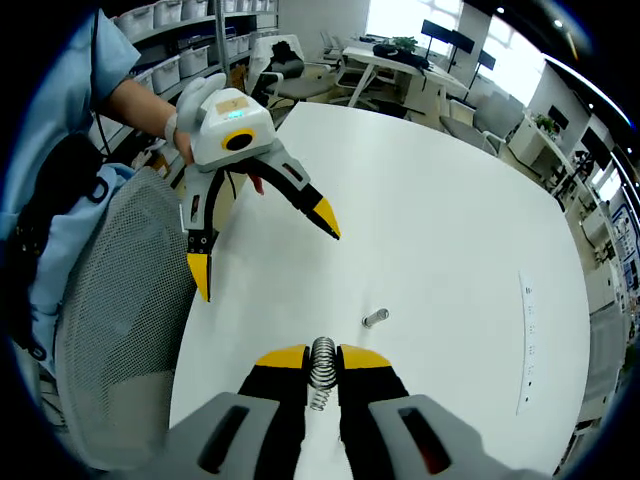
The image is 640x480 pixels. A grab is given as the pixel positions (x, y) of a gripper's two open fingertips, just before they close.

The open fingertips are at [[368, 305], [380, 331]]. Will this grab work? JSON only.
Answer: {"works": true}

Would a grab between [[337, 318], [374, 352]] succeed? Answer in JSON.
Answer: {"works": false, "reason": "misses"}

